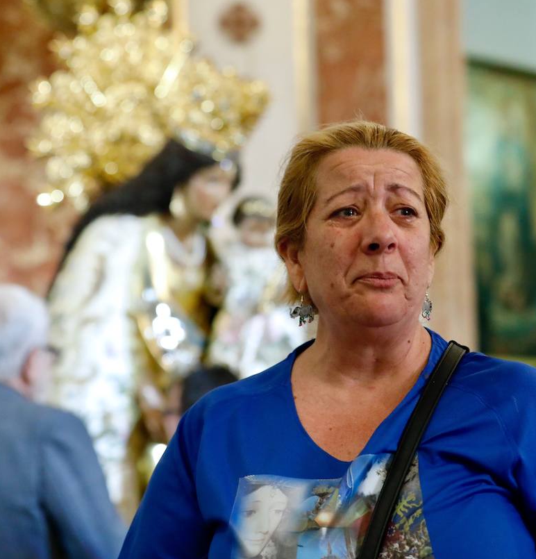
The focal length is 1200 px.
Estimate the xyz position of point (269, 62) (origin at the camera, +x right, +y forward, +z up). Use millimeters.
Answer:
(7, 8035, 1450)

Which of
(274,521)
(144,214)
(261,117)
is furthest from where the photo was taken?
(261,117)

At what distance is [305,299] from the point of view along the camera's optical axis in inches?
86.9

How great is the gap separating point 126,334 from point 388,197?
351 centimetres

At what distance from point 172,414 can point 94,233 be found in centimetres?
136

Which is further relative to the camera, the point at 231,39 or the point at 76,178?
the point at 231,39

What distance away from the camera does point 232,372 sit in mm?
4197

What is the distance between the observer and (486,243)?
11.1m

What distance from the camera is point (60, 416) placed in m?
3.03

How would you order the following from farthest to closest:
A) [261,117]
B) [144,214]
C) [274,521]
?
[261,117], [144,214], [274,521]

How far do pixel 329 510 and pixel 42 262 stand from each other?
20.0ft

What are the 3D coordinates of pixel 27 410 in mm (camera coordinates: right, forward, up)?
(-611, 3055, -333)

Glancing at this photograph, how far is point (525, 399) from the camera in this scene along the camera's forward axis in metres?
1.86

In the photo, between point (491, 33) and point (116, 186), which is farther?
point (491, 33)

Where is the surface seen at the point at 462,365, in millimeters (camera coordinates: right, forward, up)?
(322, 1984, -142)

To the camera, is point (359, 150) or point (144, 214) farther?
point (144, 214)

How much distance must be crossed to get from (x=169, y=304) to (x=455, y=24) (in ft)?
10.8

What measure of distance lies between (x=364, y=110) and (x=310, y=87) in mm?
436

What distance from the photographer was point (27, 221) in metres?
7.72

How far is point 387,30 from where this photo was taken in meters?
7.76

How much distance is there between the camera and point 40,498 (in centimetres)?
297

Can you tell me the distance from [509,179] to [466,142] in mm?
622

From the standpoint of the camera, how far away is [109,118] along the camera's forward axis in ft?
20.7
